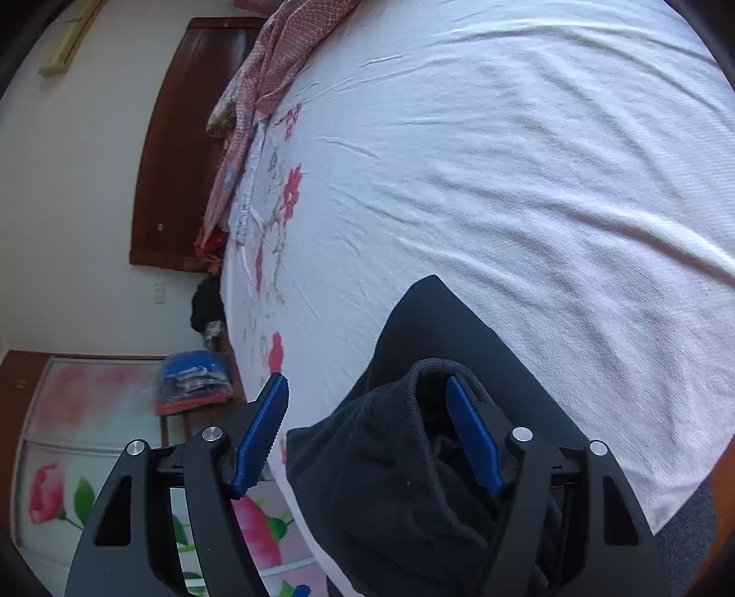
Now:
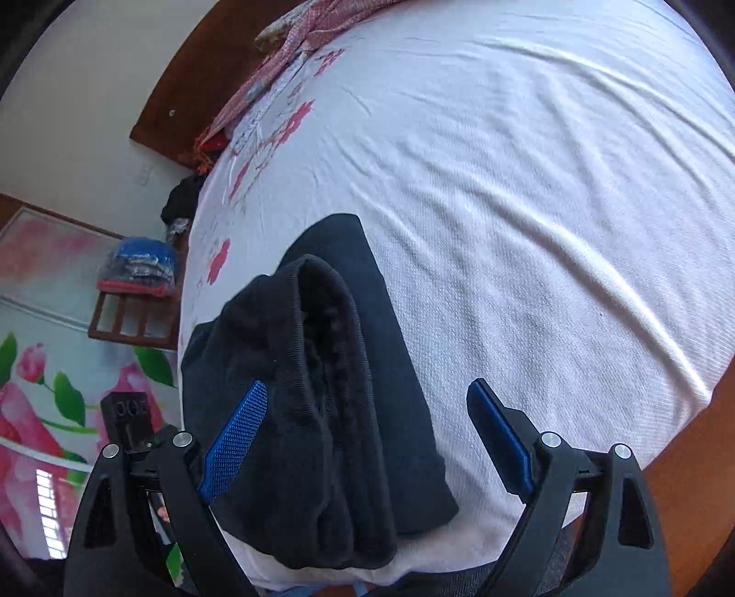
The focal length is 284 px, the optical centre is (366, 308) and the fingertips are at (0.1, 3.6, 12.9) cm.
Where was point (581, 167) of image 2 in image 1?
[627, 140]
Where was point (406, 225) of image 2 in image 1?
[489, 264]
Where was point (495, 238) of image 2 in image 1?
[589, 248]
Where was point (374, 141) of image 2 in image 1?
[400, 185]
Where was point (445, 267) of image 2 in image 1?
[552, 295]
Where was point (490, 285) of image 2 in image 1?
[603, 297]
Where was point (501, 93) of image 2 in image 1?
[507, 87]
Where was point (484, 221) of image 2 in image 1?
[570, 233]
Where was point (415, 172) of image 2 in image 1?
[468, 204]
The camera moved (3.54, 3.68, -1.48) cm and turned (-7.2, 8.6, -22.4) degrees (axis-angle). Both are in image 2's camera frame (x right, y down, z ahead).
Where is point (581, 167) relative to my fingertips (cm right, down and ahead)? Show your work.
Same point in image 1: (627, 140)
Lens distortion: too large to triangulate
Estimated depth ≈ 11.5 cm
Right of the camera ≈ 12.6 cm
Down from the camera ≈ -8.2 cm
Offset = (right, down, depth) − fingertips = (12.6, -8.2, 11.5) − (0.1, 3.6, 12.9) = (12.5, -11.8, -1.4) cm
Would closing now pinch that exact spot? no
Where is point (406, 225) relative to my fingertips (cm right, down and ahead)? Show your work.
Same point in image 1: (489, 264)
Lens distortion: too large to triangulate
Estimated depth ≈ 19.6 cm
Right of the camera ≈ 2.9 cm
Down from the camera ≈ -5.9 cm
Offset = (right, down, depth) − fingertips = (2.9, -5.9, 19.6) − (0.1, 3.6, 12.9) = (2.8, -9.5, 6.7) cm
Would closing now pinch that exact spot? no
